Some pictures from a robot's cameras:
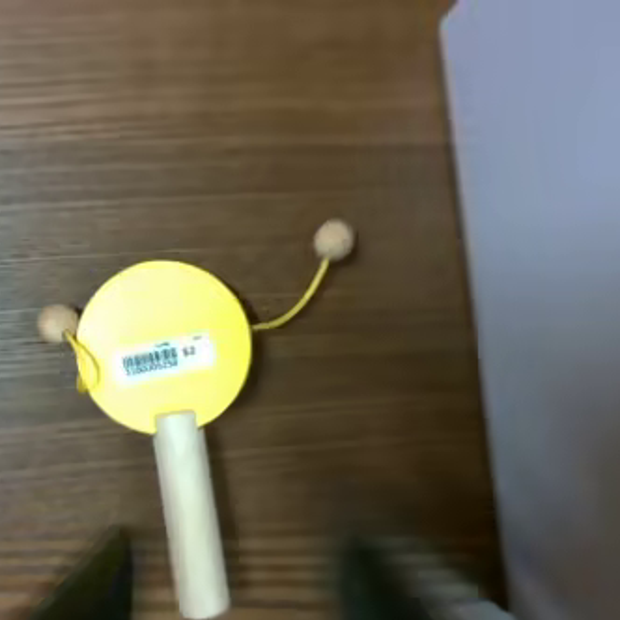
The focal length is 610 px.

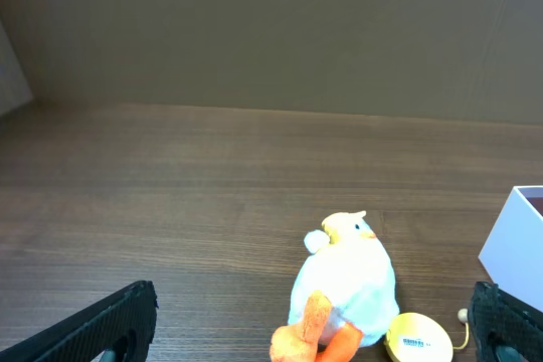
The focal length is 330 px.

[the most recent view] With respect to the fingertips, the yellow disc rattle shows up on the right side of the frame.
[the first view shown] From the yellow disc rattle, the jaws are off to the right as seen in the photo.
